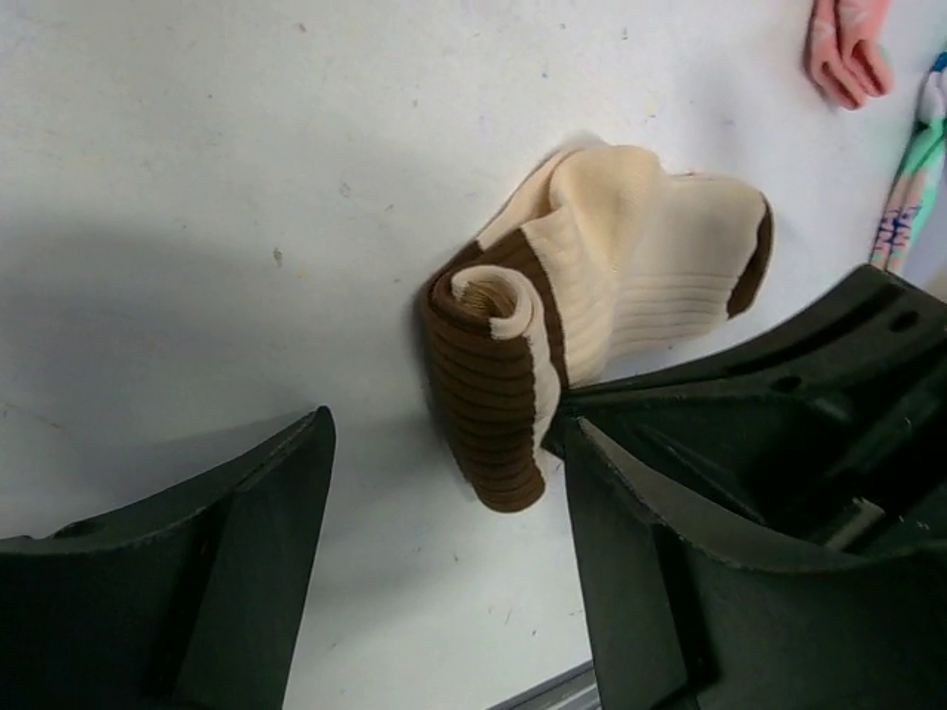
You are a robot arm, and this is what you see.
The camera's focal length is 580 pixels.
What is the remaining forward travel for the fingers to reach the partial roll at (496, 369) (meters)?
About 0.017 meters along the axis.
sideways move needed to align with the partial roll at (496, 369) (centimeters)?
From here, 1.2 centimeters to the right.
